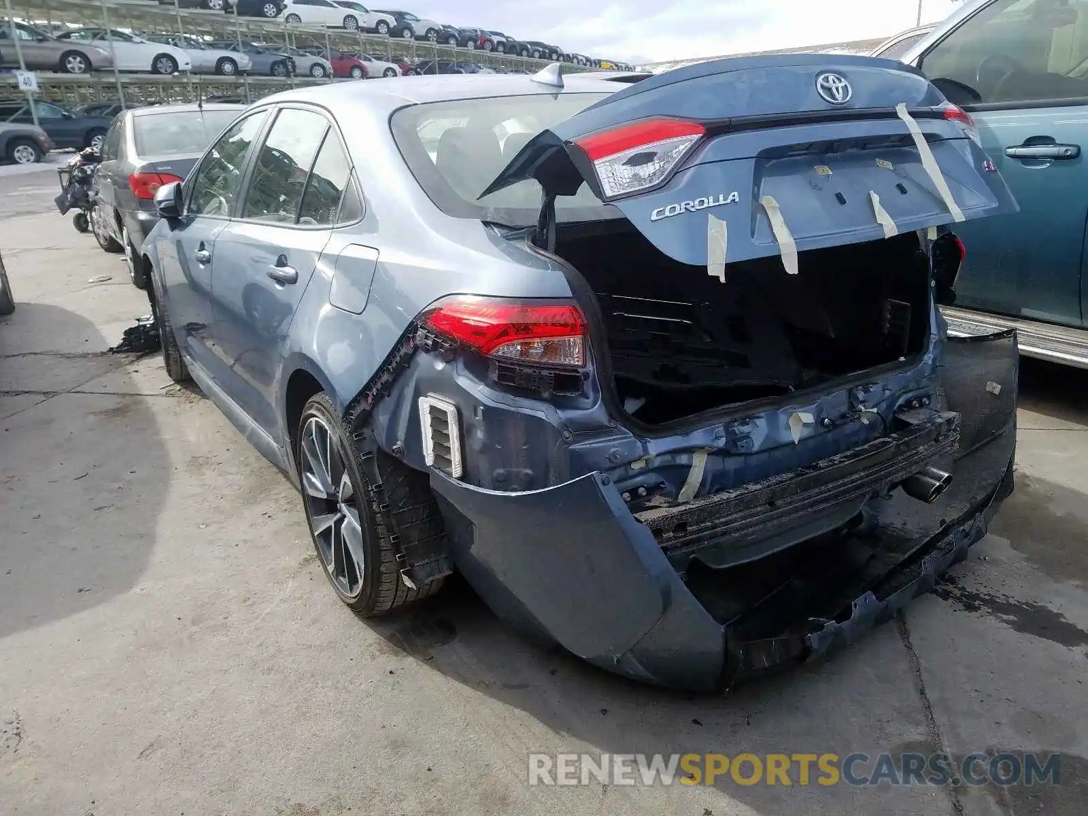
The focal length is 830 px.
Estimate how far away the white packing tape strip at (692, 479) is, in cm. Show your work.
Edges: (703, 449), (684, 502)
Physical span ≈ 14.3 cm
Span in the image = √((703 - 684)² + (502 - 449)²) = 56 px
Distance from the camera = focal length × physical span / span in the image = 830 × 14.3 / 56 = 211.9 cm
